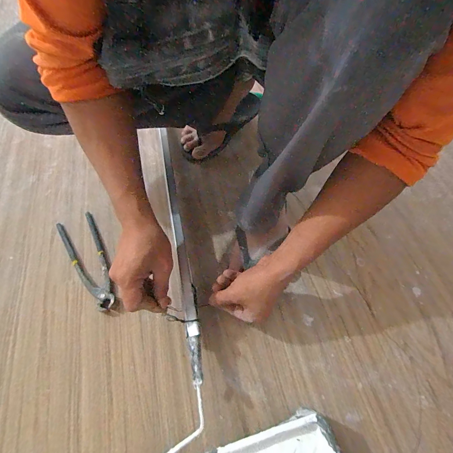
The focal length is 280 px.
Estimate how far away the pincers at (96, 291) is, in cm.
53.0
